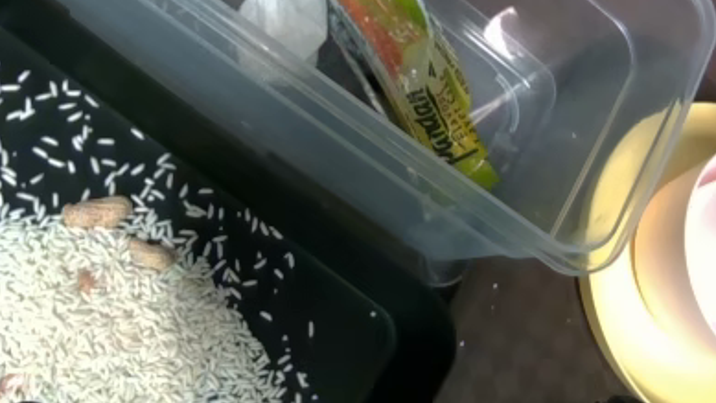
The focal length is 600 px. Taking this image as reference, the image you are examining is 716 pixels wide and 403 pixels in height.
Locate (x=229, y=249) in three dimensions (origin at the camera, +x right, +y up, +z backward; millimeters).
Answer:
(-57, -21, -260)

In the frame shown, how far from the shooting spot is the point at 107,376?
0.23 m

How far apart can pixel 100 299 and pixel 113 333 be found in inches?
0.60

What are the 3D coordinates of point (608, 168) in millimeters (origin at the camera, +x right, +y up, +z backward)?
(94, 12, -232)

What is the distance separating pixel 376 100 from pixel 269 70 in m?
0.11

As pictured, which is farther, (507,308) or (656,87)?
(507,308)

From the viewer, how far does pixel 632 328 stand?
317 millimetres

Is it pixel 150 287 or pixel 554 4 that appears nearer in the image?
pixel 150 287

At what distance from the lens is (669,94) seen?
0.23 meters

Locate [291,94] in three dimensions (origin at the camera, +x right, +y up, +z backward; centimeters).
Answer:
(-2.1, 3.4, -19.0)

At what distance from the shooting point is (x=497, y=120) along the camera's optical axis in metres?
0.32

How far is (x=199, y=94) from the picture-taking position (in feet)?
0.79

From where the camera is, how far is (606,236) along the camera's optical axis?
204 millimetres

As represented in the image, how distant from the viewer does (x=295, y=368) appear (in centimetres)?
25.8

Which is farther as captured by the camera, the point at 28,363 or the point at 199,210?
the point at 199,210

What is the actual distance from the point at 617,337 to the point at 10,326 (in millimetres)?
283

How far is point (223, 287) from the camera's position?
25.5 centimetres

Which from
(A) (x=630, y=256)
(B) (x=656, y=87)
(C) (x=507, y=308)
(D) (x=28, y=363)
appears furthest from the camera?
(A) (x=630, y=256)

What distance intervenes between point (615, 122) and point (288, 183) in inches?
5.34

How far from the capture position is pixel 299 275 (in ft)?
0.88

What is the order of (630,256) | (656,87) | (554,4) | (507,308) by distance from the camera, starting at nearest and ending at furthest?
(656,87), (554,4), (507,308), (630,256)

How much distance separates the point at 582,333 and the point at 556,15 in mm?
158

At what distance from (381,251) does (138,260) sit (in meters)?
0.10
